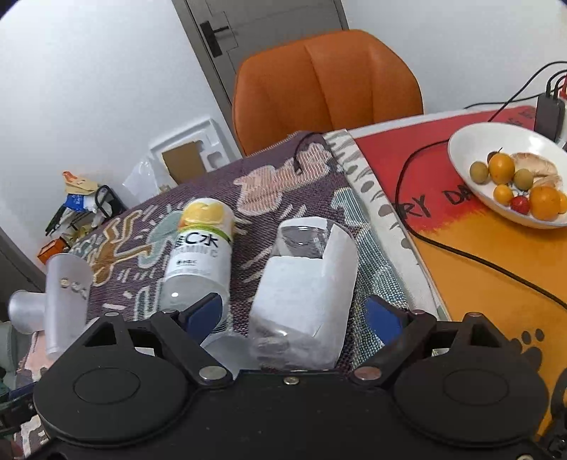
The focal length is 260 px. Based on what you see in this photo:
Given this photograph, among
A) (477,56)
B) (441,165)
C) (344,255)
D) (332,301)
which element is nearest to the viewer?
(332,301)

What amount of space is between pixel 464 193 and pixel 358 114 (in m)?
0.449

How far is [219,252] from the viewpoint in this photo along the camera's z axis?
0.232m

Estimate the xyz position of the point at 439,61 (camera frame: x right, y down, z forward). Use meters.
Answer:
(0.509, -0.594, 0.654)

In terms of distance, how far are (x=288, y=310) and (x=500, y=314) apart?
174mm

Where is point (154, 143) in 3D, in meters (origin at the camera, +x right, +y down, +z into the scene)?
(-0.879, -0.588, 1.477)

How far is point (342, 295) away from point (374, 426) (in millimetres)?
124

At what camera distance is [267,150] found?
1.445 ft

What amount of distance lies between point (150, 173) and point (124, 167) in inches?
12.58

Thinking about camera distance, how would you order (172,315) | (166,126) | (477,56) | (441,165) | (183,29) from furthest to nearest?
(166,126) > (183,29) > (477,56) > (441,165) > (172,315)

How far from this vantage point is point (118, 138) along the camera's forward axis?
138.5cm

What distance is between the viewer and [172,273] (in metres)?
0.207

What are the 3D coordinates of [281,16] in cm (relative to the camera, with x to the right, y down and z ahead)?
(-5.0, -120.5, 109.7)

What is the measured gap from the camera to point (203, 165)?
1588mm

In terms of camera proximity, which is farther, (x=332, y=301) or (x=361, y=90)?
(x=361, y=90)

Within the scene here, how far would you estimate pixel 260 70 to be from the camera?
547 mm

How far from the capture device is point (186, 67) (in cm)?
121.2

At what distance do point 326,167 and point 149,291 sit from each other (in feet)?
0.894

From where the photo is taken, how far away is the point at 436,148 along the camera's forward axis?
1.055 feet

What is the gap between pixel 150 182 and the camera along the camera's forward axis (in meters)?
1.432

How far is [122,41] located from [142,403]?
5.781ft

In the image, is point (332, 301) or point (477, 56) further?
point (477, 56)

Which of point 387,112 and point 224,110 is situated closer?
point 387,112
